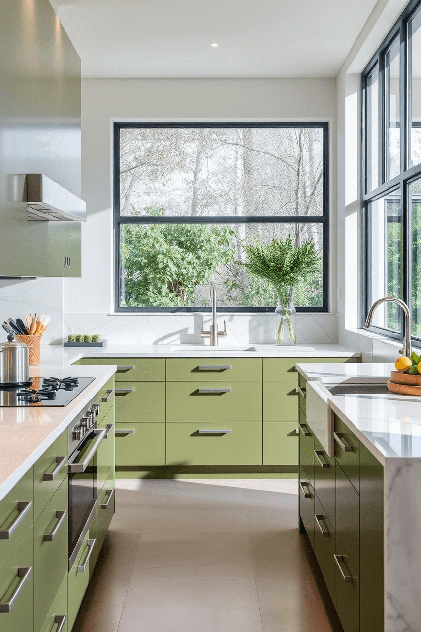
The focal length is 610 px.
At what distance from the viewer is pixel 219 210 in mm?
4978

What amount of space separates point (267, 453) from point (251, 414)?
0.96 ft

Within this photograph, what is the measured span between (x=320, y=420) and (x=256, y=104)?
3.21m

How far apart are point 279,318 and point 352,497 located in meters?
2.81

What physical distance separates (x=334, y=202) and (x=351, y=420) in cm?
326

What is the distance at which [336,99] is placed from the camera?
15.9 ft

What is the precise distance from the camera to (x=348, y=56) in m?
4.33

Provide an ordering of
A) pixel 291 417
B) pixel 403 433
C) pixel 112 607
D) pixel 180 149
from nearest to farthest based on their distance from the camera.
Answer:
pixel 403 433 → pixel 112 607 → pixel 291 417 → pixel 180 149

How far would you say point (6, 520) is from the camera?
1444 mm

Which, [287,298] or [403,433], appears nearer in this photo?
[403,433]

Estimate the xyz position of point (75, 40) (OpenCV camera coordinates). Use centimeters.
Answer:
(-90, -183, 405)

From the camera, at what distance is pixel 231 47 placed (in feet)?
13.6

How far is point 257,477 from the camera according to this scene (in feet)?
14.0

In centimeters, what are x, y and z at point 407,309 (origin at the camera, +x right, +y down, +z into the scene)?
(81, -3, 253)

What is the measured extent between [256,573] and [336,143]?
3.31m

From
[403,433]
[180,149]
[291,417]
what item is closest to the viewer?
[403,433]

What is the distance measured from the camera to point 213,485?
4.16 meters

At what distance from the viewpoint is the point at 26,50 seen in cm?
226

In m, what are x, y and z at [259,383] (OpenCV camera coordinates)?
(0.33, 0.46, 4.22)

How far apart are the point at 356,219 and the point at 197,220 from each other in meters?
1.27

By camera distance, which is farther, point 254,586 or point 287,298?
point 287,298

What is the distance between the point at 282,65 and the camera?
4518 millimetres
